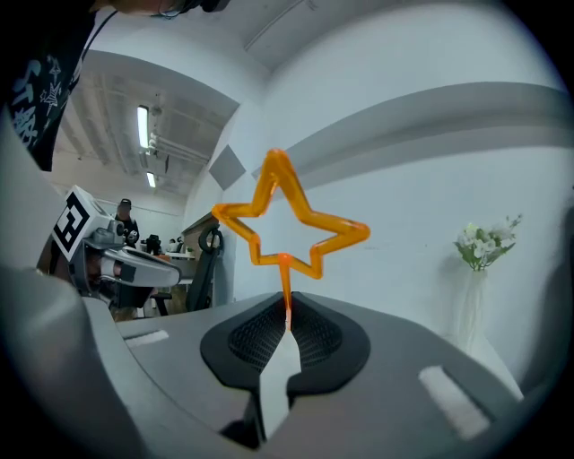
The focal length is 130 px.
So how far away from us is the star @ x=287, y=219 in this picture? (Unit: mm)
It's 714 millimetres away.
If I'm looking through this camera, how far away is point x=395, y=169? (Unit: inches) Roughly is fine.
Around 15 inches.
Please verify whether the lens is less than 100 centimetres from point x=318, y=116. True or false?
true
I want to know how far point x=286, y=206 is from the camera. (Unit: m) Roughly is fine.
It's 0.74 metres away.
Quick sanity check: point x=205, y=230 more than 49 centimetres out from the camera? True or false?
true
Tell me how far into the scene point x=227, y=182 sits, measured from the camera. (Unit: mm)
It's about 919 millimetres away.
